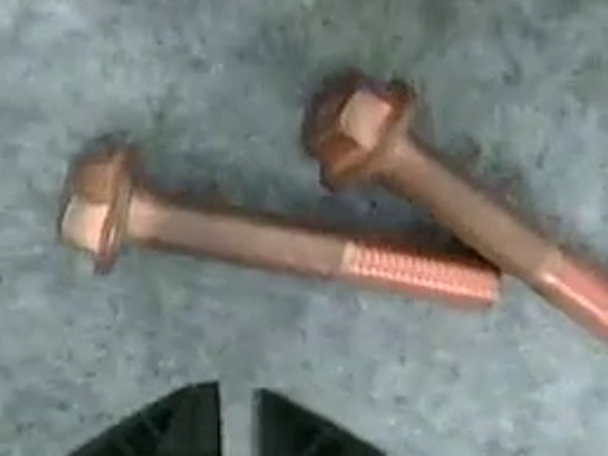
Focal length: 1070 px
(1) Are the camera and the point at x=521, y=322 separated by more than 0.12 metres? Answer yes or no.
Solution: Yes
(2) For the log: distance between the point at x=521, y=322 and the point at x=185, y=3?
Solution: In the real scene, the point at x=521, y=322 and the point at x=185, y=3 are separated by 0.082 metres, point to point.
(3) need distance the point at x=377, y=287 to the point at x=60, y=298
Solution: The estimated distance from the point at x=60, y=298 to the point at x=377, y=287 is 0.054 metres.
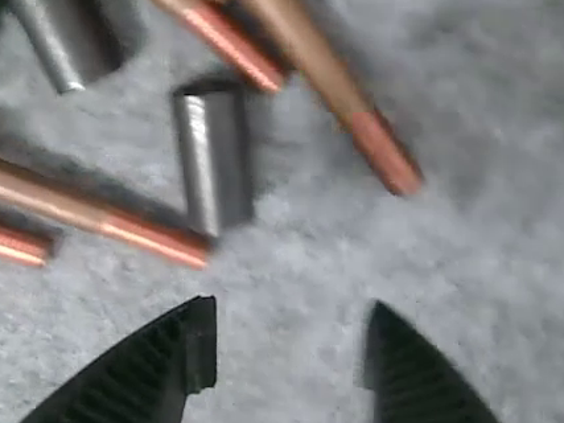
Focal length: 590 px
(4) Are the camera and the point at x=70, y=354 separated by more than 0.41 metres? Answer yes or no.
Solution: No
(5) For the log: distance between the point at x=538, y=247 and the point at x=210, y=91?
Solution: In the real scene, the point at x=538, y=247 and the point at x=210, y=91 are separated by 0.100 metres, point to point.
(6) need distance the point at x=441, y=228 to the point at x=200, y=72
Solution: The estimated distance from the point at x=200, y=72 to the point at x=441, y=228 is 0.077 metres.
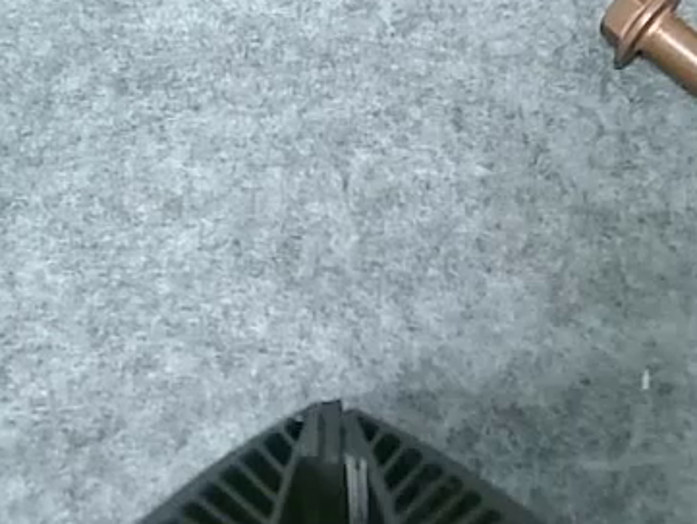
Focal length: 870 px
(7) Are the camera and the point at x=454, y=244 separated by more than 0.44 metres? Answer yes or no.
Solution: No
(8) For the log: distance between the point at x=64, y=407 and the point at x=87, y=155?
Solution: In the real scene, the point at x=64, y=407 and the point at x=87, y=155 are separated by 0.054 metres, point to point.
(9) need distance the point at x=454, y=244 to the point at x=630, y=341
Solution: The estimated distance from the point at x=630, y=341 to the point at x=454, y=244 is 0.039 metres.
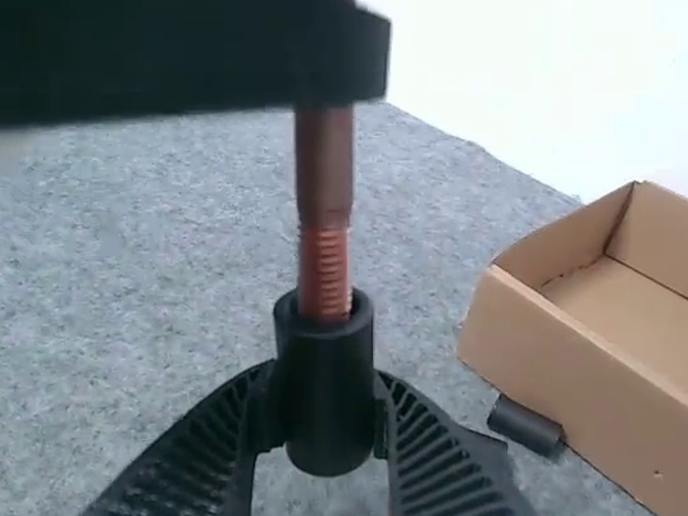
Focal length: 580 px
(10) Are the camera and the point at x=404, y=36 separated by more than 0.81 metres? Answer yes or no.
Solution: No
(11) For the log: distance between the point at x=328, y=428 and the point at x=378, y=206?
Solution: In the real scene, the point at x=328, y=428 and the point at x=378, y=206 are separated by 0.344 metres, point to point.
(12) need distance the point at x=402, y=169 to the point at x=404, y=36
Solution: The estimated distance from the point at x=404, y=36 to the point at x=402, y=169 is 0.163 metres.
